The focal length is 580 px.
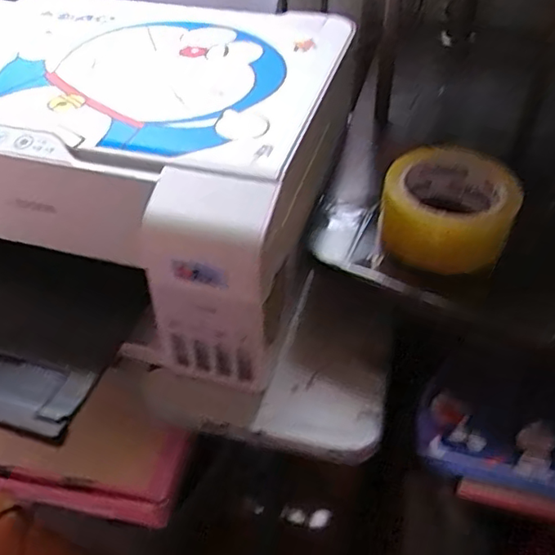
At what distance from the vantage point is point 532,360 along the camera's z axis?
43.2 centimetres

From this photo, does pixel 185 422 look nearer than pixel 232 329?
No

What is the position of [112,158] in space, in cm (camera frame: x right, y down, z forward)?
(-11.8, -8.5, 41.5)

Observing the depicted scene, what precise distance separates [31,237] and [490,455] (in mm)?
406

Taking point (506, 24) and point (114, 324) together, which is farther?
point (506, 24)

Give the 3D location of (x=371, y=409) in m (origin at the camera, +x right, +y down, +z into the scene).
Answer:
(0.075, 0.105, 0.468)

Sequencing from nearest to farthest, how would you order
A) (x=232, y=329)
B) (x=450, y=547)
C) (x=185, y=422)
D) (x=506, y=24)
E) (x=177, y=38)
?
1. (x=232, y=329)
2. (x=185, y=422)
3. (x=177, y=38)
4. (x=450, y=547)
5. (x=506, y=24)

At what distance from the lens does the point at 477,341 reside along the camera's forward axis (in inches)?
17.41

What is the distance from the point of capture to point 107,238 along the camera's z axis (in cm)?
43.9

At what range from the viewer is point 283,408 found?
469 millimetres

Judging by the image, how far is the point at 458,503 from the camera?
626 mm

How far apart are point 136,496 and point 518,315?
337mm

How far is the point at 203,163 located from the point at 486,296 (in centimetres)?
22.8

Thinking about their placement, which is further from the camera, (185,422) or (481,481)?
(185,422)

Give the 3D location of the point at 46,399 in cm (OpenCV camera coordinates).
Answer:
(-16.8, 8.9, 42.7)

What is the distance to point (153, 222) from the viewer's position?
39.6 centimetres

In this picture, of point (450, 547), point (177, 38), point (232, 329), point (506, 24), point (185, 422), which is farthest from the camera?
point (506, 24)

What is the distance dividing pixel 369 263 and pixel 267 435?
156 millimetres

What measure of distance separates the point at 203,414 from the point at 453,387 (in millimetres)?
201

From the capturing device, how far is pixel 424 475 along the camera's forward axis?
2.150 ft

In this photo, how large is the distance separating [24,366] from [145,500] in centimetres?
15.0

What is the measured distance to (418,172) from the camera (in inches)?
20.19

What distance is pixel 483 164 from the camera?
0.488 meters
